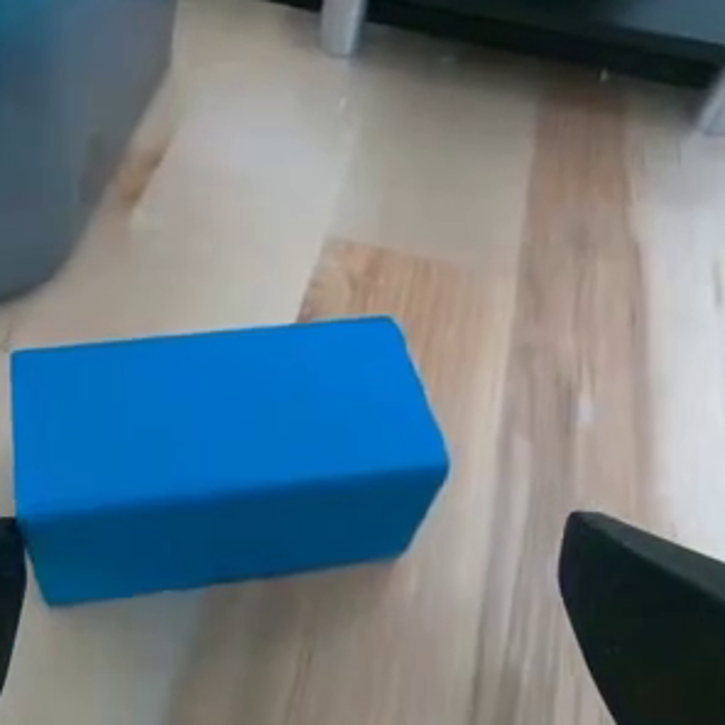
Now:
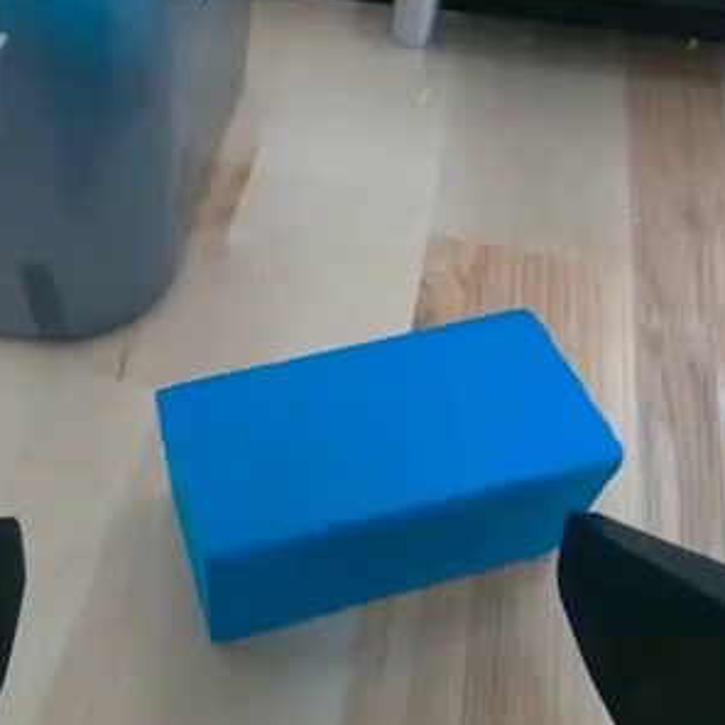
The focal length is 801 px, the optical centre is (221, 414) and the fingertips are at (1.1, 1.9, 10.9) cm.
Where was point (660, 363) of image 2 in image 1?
[529, 373]
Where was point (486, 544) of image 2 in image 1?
[323, 538]
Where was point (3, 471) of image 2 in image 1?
out of view
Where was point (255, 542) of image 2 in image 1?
[88, 507]
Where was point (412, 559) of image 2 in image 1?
[245, 543]
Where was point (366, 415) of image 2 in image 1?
[213, 393]
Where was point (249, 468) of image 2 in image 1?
[91, 433]
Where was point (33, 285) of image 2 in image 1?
out of view
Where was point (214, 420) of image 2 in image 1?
[65, 385]
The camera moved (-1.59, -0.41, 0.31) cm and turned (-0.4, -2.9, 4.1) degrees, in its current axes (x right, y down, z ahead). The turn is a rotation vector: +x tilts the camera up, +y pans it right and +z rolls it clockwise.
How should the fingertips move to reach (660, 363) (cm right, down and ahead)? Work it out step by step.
In image 1: (529, 373)
Lens distortion: small
Without the rotation = (529, 373) rotated by (0.4, 2.9, -4.1) degrees = (573, 343)
Parallax in x = 573 - 660 = -87 px
Pixels from centre = 573 - 221 = 352 px
Depth = (focal length · move right - pixels from centre · move ahead) / parallax = (801 · (-1.59) - 352 · 0.31) / (-87) = (-1273.59 - 109.12) / (-87) = -1382.71 / (-87) = 15.9 cm
Right of the camera = (x - centre x) · depth / focal length = (660 - 221) · 15.9 / 801 = 8.7 cm
Down from the camera = (y - centre y) · depth / focal length = (363 - 414) · 15.9 / 801 = -1.0 cm
Offset = (right, down, depth) - fingertips = (8.7, -1.0, 15.9) - (1.1, 1.9, 10.9) = (7.6, -2.9, 5.0) cm
If I closed now, would that point be between the fingertips? no
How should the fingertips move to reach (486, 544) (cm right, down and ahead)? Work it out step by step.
In image 1: (323, 538)
Lens distortion: small
Without the rotation = (323, 538) rotated by (0.4, 2.9, -4.1) degrees = (373, 524)
Parallax in x = 373 - 486 = -113 px
Pixels from centre = 373 - 221 = 152 px
Depth = (focal length · move right - pixels from centre · move ahead) / parallax = (801 · (-1.59) - 152 · 0.31) / (-113) = (-1273.59 - 47.12) / (-113) = -1320.71 / (-113) = 11.7 cm
Right of the camera = (x - centre x) · depth / focal length = (486 - 221) · 11.7 / 801 = 3.9 cm
Down from the camera = (y - centre y) · depth / focal length = (544 - 414) · 11.7 / 801 = 1.9 cm
Offset = (right, down, depth) - fingertips = (3.9, 1.9, 11.7) - (1.1, 1.9, 10.9) = (2.8, 0.0, 0.8) cm
If I closed now, would that point be between the fingertips? maybe
